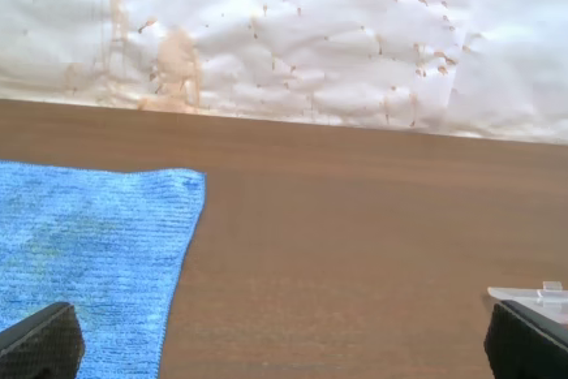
Q: how much do we shift the wrist sideways to center the fingers on the cloth near [3, 237]
A: Left: 24.2 centimeters
Q: How far forward of the tool tip is the cloth near [3, 237], along the tool axis?
A: About 20.6 centimeters
